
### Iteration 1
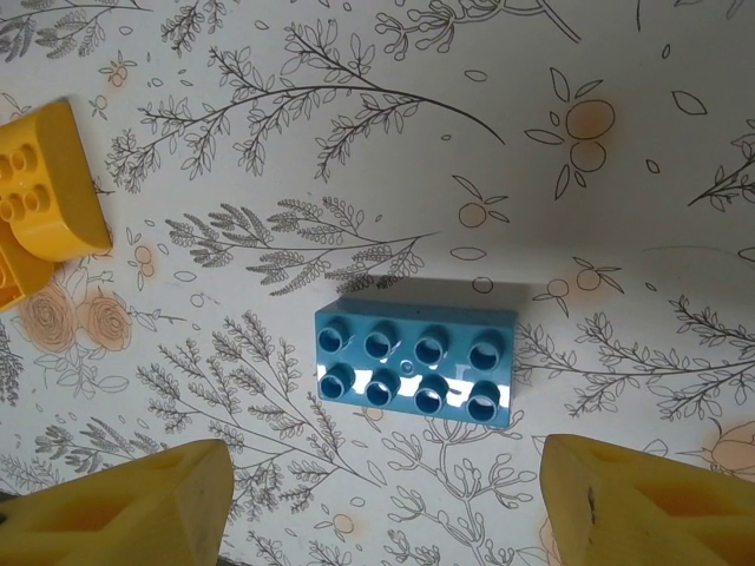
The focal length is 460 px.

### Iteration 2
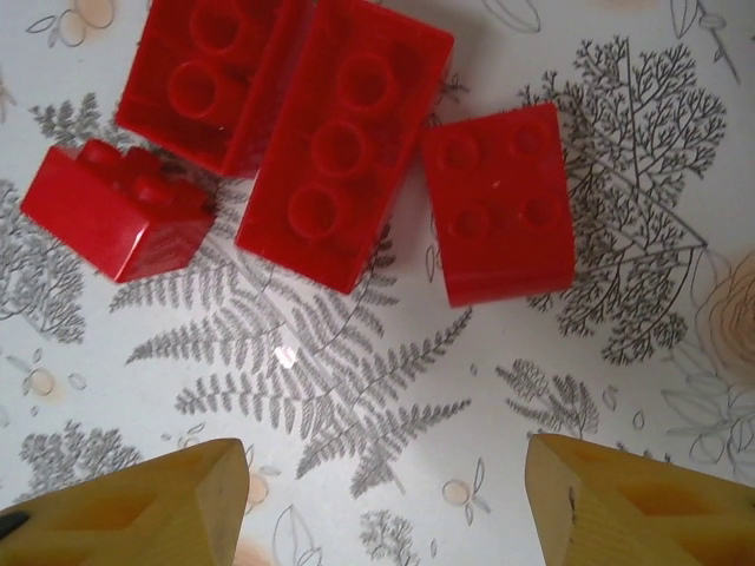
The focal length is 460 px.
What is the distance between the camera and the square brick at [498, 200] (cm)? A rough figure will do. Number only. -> 11
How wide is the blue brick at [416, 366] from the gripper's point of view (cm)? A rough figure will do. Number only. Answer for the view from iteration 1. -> 4
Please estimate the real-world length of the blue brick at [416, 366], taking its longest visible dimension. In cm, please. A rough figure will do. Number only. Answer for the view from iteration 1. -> 6
